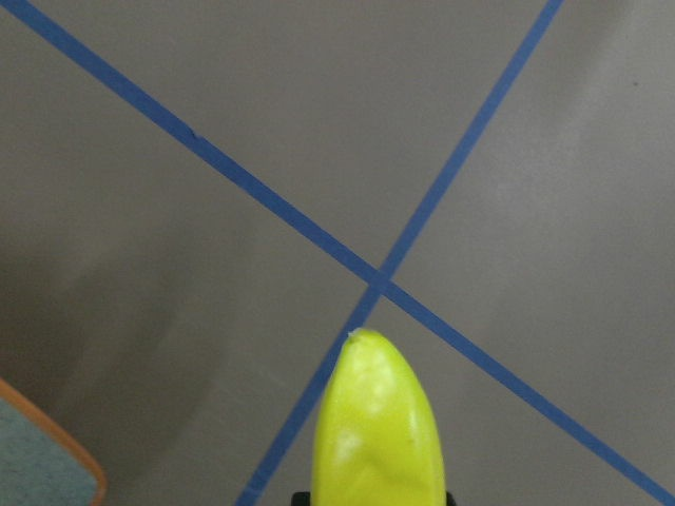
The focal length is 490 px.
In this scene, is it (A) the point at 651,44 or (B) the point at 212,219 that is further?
(A) the point at 651,44

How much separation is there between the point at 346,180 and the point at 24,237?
0.175m

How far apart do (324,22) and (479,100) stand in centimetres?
11.5

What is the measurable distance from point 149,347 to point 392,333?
0.141 metres

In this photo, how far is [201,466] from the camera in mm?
265

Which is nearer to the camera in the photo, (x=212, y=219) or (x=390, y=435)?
(x=390, y=435)

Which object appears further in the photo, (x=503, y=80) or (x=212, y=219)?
(x=503, y=80)

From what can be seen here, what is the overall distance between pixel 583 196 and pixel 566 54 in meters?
0.105

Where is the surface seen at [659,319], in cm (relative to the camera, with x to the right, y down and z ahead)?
(24.5, 4.9, 37.1)

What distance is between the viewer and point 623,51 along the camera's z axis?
37.3 centimetres

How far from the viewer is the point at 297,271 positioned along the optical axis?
0.287m

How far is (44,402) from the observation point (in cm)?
24.4

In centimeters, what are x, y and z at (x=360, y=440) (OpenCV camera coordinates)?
(0.6, 5.3, 14.0)

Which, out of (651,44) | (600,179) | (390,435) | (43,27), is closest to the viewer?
(390,435)

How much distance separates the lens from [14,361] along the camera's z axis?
0.789 ft

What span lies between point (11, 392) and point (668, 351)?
0.421 metres

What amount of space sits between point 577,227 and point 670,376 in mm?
141

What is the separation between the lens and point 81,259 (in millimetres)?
252

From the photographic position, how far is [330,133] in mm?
297

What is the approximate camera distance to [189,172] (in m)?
0.270

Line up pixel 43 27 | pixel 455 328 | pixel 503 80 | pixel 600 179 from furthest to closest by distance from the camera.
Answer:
pixel 600 179
pixel 503 80
pixel 455 328
pixel 43 27

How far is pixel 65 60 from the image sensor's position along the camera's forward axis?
25.4 centimetres

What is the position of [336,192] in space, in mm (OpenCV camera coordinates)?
(0, -38, 296)
